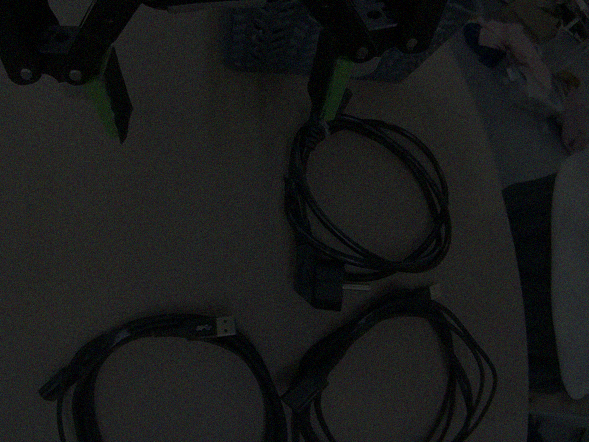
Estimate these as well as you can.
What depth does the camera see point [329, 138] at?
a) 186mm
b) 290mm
b

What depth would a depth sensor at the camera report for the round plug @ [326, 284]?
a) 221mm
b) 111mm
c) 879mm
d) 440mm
a

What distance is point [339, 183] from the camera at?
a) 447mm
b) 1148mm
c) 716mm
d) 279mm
d

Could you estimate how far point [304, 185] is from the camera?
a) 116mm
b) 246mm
b

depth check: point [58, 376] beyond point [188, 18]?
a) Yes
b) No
b

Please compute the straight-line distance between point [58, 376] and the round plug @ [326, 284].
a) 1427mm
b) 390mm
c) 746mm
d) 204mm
d

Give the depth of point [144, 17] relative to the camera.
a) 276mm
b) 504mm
a

